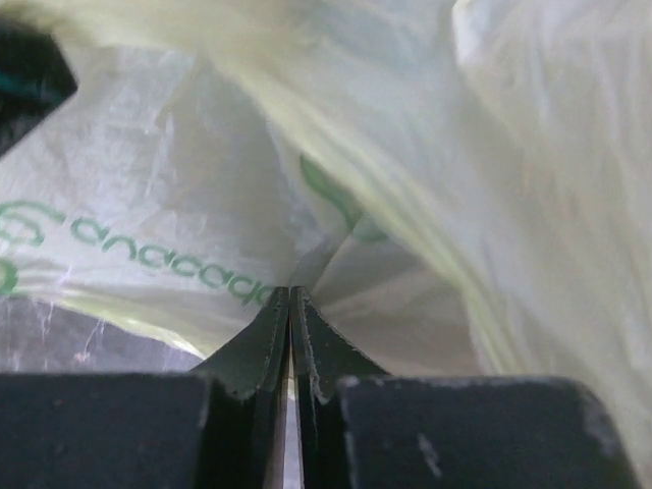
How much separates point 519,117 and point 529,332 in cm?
6.2

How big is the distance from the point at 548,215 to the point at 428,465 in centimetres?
11.7

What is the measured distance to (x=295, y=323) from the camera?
0.357 ft

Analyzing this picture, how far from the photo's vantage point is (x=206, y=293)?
156 mm

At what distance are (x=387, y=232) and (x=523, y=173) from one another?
0.136 ft

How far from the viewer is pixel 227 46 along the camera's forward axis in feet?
0.474

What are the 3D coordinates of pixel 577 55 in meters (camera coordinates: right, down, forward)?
(0.066, -0.050, 0.121)

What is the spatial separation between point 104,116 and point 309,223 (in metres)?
0.085

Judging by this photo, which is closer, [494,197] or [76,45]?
[494,197]

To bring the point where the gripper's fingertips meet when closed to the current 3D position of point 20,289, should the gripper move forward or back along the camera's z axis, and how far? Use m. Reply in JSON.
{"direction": "forward", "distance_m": 0.022}

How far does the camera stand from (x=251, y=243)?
5.91 inches

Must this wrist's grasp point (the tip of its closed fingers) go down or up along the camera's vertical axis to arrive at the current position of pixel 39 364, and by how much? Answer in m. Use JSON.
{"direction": "down", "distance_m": 0.032}

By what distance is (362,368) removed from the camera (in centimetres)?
8.2

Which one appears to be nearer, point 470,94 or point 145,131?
point 470,94

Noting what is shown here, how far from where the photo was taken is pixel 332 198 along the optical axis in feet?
0.463

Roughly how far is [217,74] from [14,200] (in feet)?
0.305

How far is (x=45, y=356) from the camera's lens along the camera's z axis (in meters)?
0.172

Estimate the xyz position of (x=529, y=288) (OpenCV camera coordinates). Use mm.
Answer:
(59, 13, 132)

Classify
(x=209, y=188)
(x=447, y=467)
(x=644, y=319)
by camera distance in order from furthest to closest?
(x=209, y=188) → (x=644, y=319) → (x=447, y=467)

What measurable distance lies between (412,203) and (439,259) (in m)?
0.019

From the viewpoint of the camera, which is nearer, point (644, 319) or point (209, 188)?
point (644, 319)

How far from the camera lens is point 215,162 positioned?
0.489 feet

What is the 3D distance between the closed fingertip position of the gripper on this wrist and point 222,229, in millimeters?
33

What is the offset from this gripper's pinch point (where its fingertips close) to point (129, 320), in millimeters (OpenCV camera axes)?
(-64, 12, 16)

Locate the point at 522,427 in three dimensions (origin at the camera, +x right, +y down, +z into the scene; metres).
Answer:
(0.014, 0.013, 0.032)

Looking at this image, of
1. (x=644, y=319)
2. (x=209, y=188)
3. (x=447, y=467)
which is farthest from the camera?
(x=209, y=188)

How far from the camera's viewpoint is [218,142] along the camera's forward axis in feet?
0.487
